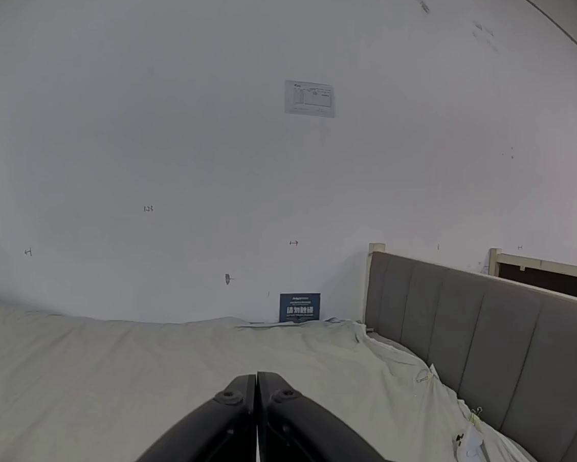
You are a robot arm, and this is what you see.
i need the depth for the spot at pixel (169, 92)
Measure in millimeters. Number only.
1096
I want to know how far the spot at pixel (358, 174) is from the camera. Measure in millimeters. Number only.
1248
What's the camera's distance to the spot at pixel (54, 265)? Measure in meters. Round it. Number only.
1.01
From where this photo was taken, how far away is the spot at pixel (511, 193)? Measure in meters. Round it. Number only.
1.43
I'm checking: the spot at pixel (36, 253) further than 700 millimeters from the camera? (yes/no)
Yes
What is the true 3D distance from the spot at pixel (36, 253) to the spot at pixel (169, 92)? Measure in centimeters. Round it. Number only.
96
